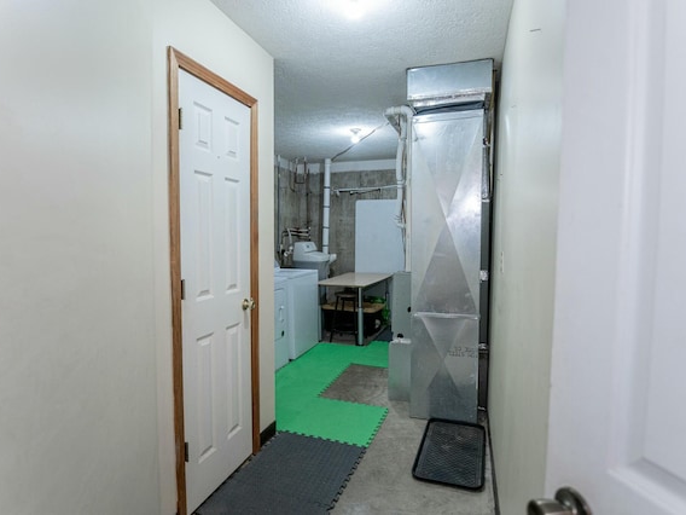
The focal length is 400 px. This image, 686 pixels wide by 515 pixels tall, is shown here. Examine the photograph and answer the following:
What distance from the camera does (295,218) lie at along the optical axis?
626 centimetres

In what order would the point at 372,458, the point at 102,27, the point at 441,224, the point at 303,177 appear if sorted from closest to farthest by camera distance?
the point at 102,27 → the point at 372,458 → the point at 441,224 → the point at 303,177

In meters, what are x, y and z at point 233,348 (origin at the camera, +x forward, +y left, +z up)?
(2.25, 0.63, -0.52)

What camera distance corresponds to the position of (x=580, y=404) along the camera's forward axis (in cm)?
59

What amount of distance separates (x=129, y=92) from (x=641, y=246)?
1.61m

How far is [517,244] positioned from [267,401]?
6.25ft

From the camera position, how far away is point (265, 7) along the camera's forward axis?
2026 millimetres

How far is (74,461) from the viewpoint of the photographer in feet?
3.95

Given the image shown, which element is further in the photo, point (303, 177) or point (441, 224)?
point (303, 177)

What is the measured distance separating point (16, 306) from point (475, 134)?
2753mm

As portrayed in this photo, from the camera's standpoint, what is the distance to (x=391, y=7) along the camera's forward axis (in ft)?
6.79

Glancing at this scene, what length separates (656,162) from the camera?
50cm

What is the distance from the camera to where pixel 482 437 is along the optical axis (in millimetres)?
2720

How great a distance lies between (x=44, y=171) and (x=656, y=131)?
1.37m

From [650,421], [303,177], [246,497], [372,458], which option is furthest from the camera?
[303,177]

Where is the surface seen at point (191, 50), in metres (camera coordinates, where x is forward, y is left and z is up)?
(1.86, 0.72, 0.98)

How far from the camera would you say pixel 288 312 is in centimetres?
422

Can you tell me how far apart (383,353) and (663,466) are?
419 centimetres

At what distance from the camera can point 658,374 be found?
509mm

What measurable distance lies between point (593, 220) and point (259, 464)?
7.69 ft

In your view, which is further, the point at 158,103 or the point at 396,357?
the point at 396,357

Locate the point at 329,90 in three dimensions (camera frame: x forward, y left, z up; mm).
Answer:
(3221, 116, 1361)

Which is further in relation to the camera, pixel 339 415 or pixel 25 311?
pixel 339 415
